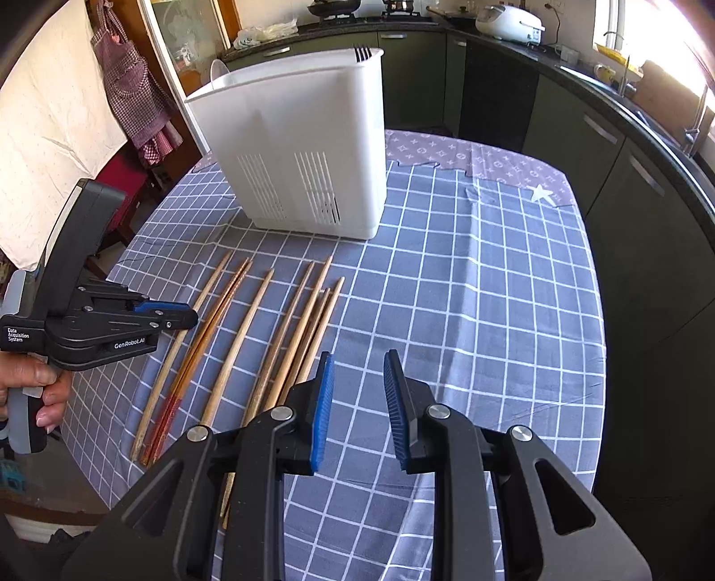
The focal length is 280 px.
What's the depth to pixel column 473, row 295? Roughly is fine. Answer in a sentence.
Pixel column 473, row 295 sits 8 inches from the camera.

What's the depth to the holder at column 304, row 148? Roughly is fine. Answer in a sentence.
The holder at column 304, row 148 sits 7 inches from the camera.

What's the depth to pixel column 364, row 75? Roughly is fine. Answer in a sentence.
Pixel column 364, row 75 sits 5 inches from the camera.

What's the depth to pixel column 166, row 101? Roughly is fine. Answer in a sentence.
Pixel column 166, row 101 sits 29 inches from the camera.

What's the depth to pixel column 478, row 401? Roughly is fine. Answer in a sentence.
Pixel column 478, row 401 sits 7 inches from the camera.

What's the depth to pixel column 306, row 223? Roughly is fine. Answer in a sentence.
Pixel column 306, row 223 sits 10 inches from the camera.

